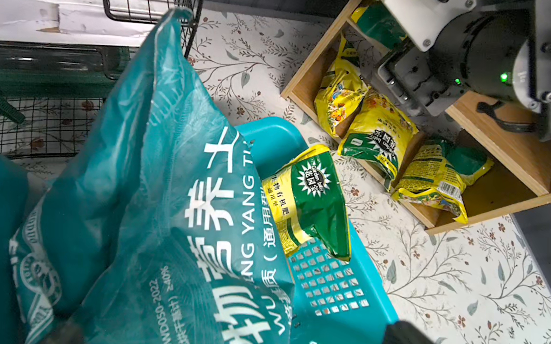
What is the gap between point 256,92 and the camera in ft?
1.673

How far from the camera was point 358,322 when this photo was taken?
0.358 metres

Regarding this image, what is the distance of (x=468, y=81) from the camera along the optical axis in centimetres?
25.1

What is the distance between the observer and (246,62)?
525mm

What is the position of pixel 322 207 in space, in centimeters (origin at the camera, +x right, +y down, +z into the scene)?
(3.9, 2.9, 29.4)

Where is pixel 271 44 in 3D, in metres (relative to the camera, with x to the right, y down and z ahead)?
(-0.011, -0.214, 0.565)

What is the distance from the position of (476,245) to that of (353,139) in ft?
0.928

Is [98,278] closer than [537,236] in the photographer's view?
Yes

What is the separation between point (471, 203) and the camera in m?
0.507

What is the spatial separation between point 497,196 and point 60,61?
0.548 m

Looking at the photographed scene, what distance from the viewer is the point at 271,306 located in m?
0.180

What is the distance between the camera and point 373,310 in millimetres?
343

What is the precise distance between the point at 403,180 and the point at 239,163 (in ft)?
1.287

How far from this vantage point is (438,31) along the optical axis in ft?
0.909

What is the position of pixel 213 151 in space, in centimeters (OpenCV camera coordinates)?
(-3.7, -1.1, 18.1)

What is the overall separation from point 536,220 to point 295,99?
20.67 inches

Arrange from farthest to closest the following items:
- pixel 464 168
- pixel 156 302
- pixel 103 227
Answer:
1. pixel 464 168
2. pixel 156 302
3. pixel 103 227

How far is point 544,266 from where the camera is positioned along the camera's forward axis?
691mm

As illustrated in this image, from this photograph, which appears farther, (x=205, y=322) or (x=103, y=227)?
(x=205, y=322)

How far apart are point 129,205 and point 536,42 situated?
22.9cm

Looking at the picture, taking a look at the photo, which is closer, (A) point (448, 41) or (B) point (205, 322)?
(B) point (205, 322)

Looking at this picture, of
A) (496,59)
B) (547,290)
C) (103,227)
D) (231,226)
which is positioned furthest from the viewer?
(547,290)

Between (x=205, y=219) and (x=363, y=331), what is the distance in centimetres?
24.8
